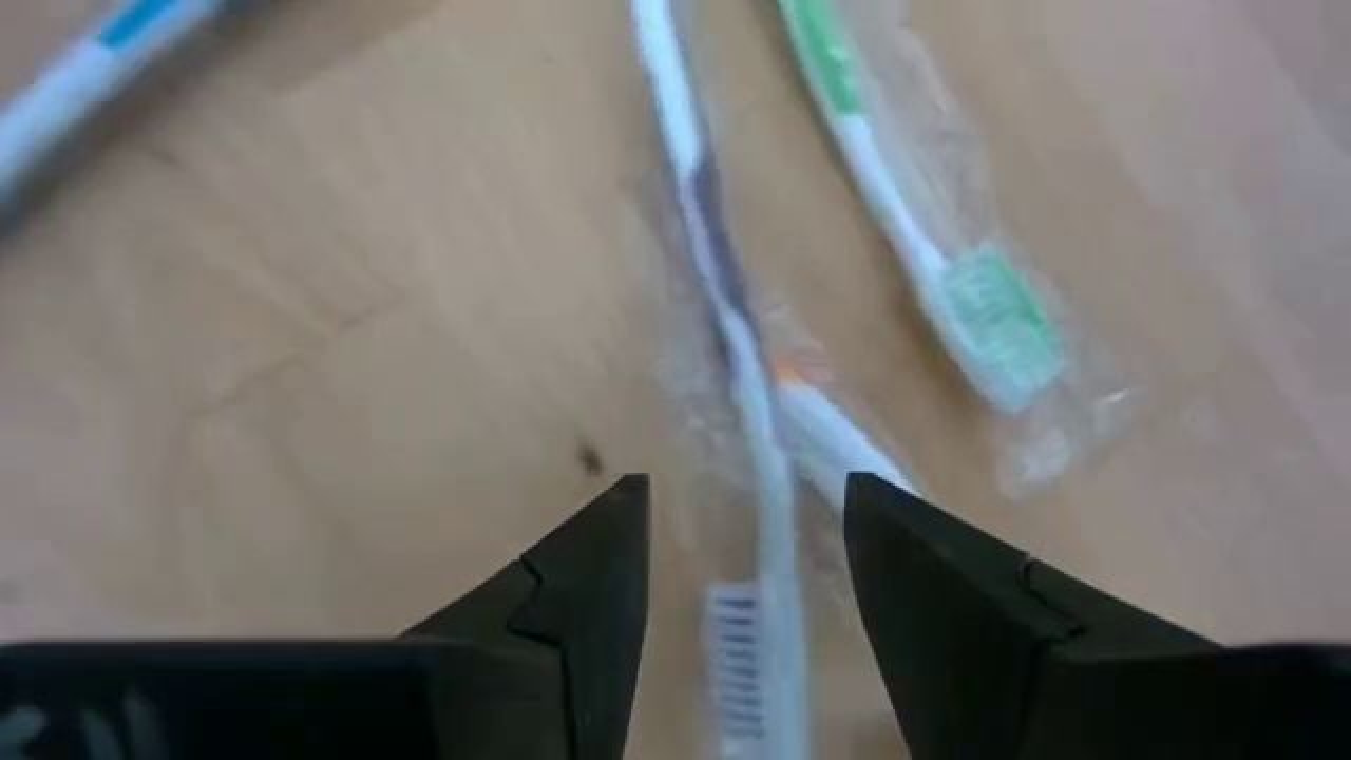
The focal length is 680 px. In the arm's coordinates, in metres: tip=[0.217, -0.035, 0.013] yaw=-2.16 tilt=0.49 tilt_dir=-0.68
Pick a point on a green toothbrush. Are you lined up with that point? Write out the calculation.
Green toothbrush: pixel (908, 212)
Spot straight below the gripper: (729, 495)
Gap right in the picture ≈ 0.036 m
Gap up in the picture ≈ 0.056 m
Picture right, in the arm's axes = (cos(yaw), sin(yaw)) = (cos(-2.16), sin(-2.16)) = (-0.556, -0.831)
Picture up, in the arm's axes = (-sin(yaw), cos(yaw)) = (0.831, -0.556)
Move = gap right × picture right + gap up × picture up = 0.036 × (-0.556, -0.831) + 0.056 × (0.831, -0.556) = (0.027, -0.061) m
Goal = tip + move = (0.217, -0.035) + (0.027, -0.061) = (0.244, -0.096) m
Distance to move = √(0.027² + (-0.061)²) = 0.067 m
Lined up (within 0.02 m)? 0.067 ≥ 0.02, so no
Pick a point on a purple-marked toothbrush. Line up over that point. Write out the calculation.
Purple-marked toothbrush: pixel (741, 370)
Spot straight below the gripper: (729, 495)
Gap right in the picture ≈ 0.002 m
Gap up in the picture ≈ 0.023 m
Picture right, in the arm's axes = (cos(yaw), sin(yaw)) = (cos(-2.16), sin(-2.16)) = (-0.556, -0.831)
Picture up, in the arm's axes = (-sin(yaw), cos(yaw)) = (0.831, -0.556)
Move = gap right × picture right + gap up × picture up = 0.002 × (-0.556, -0.831) + 0.023 × (0.831, -0.556) = (0.018, -0.014) m
Goal = tip + move = (0.217, -0.035) + (0.018, -0.014) = (0.235, -0.049) m
Distance to move = √(0.018² + (-0.014)²) = 0.023 m
Already lined up (within 0.02 m)? 0.023 ≥ 0.02, so no
